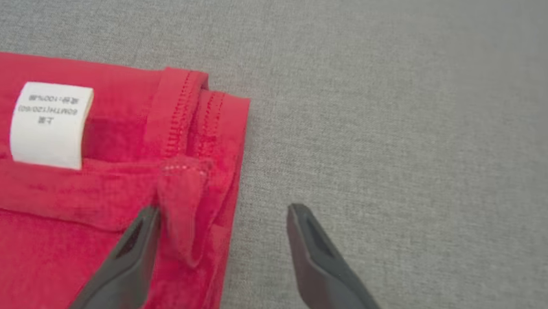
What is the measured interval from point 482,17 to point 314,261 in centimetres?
22.9

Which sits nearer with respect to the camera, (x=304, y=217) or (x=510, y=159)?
(x=304, y=217)

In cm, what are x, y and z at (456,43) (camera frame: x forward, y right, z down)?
(21.5, 11.0, -6.8)

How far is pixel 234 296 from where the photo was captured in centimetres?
12.5

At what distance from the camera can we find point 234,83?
170mm

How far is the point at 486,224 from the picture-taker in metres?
0.161

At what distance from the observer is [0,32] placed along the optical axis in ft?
0.522

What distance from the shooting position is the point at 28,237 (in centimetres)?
10.8

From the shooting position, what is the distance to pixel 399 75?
0.638ft

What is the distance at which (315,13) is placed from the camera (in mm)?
208

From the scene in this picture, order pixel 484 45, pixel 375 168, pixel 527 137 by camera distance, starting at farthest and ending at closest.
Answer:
pixel 484 45 > pixel 527 137 > pixel 375 168

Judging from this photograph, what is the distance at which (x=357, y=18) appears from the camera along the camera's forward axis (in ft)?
0.694

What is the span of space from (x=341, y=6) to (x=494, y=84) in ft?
0.327

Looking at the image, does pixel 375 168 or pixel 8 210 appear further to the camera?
pixel 375 168

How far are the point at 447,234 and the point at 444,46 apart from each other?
4.66 inches

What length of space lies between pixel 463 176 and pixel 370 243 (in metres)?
0.062

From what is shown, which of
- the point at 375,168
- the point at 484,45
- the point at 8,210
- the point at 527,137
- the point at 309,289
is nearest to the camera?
the point at 309,289

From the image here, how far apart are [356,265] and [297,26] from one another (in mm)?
138

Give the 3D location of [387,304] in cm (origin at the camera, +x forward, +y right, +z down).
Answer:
(13.6, 4.5, 6.0)

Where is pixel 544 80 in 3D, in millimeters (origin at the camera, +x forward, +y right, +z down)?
(212, 158, -43)

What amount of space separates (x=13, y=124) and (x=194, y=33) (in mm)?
111

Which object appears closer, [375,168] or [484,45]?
[375,168]

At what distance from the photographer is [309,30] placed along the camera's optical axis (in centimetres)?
20.0
